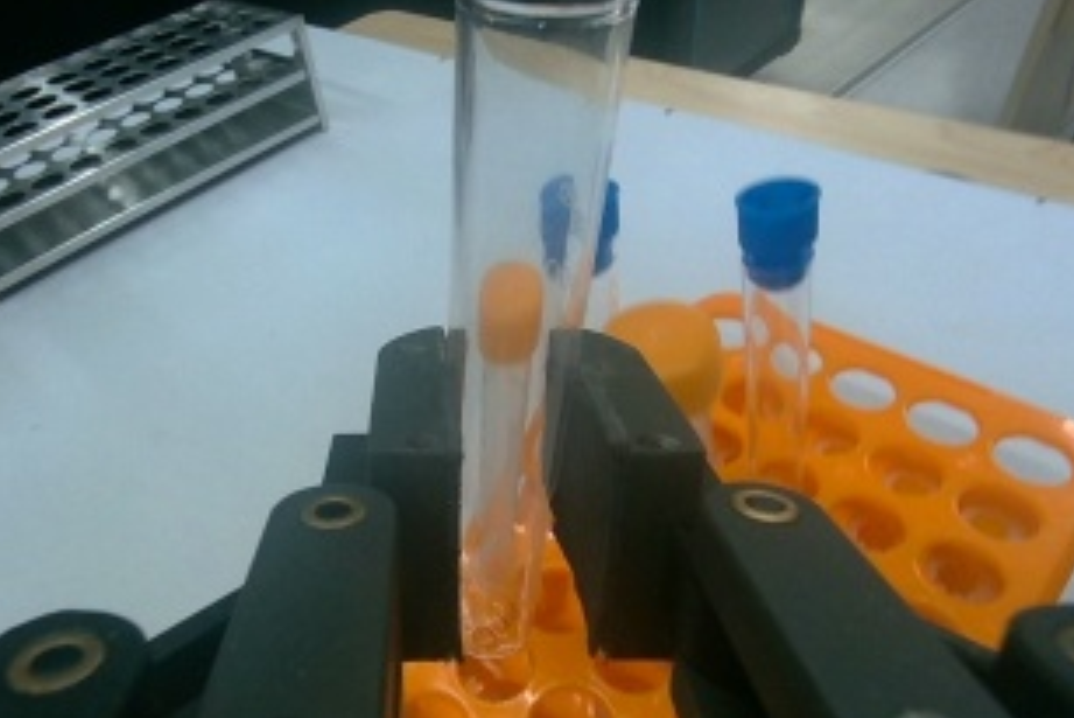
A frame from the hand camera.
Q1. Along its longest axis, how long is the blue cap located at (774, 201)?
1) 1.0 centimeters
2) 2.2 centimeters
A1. 2) 2.2 centimeters

